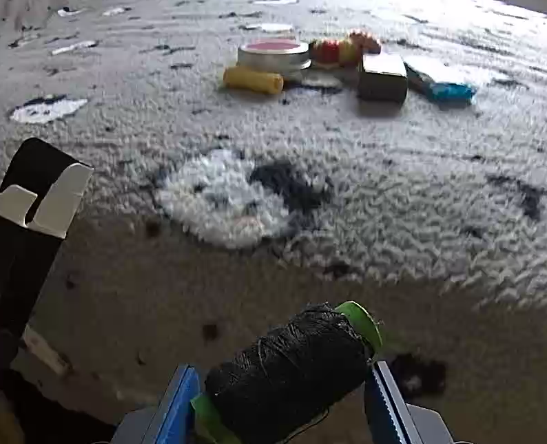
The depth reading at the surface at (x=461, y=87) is 34 cm.
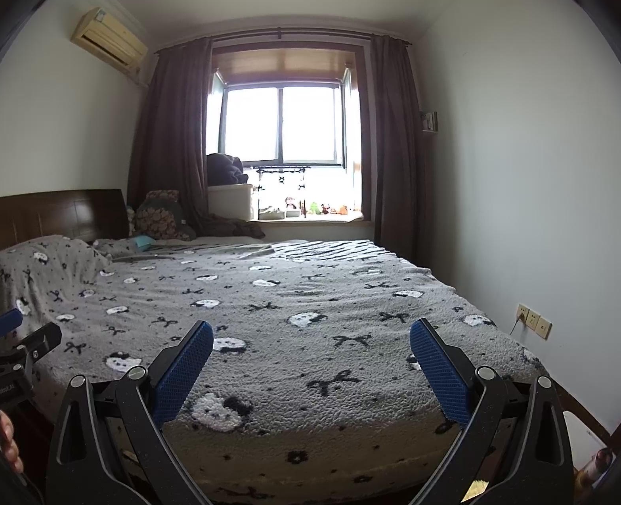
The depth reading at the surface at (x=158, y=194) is 173 cm.
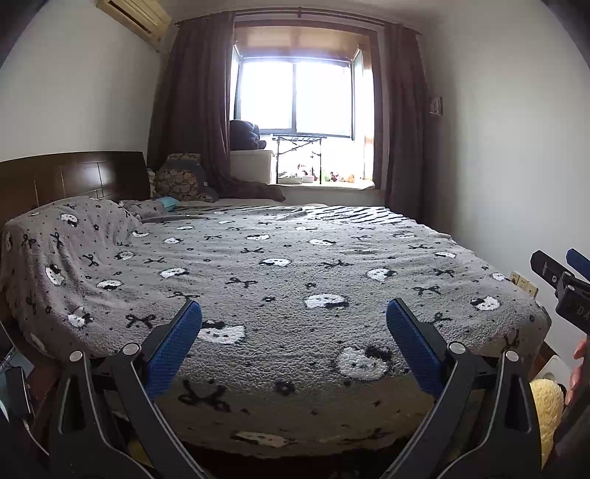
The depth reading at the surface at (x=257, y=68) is 220 cm.
